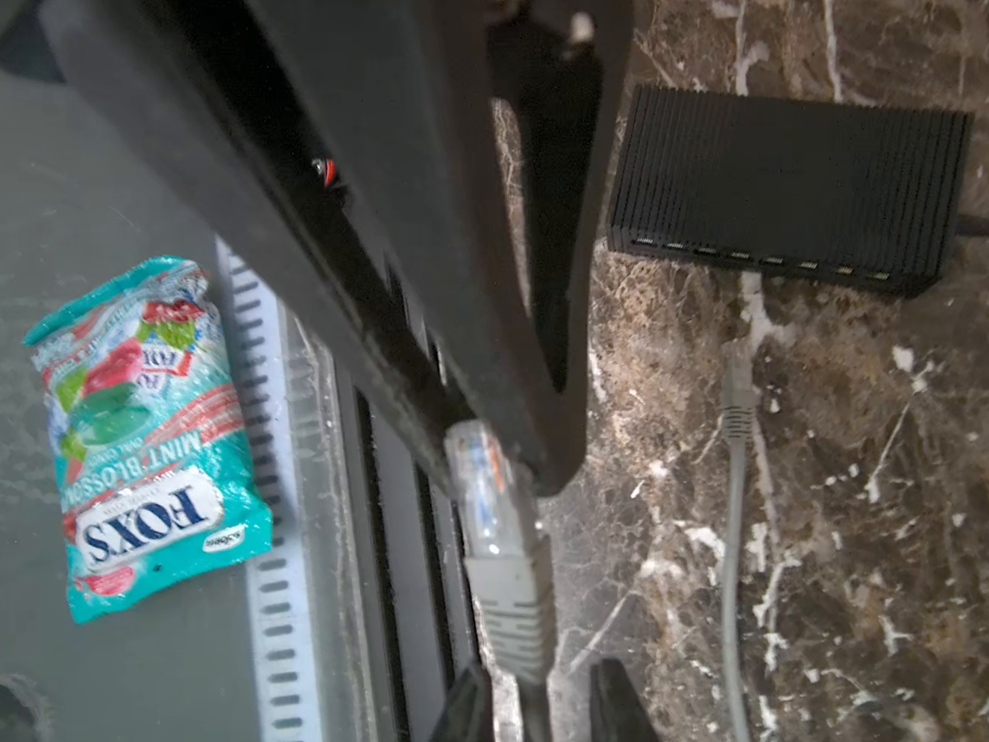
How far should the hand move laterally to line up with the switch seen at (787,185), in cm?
right 10.8cm
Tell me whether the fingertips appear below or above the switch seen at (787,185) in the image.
below
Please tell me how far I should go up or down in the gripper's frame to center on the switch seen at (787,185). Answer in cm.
up 6.9cm
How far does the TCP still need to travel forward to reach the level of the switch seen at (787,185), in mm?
170mm
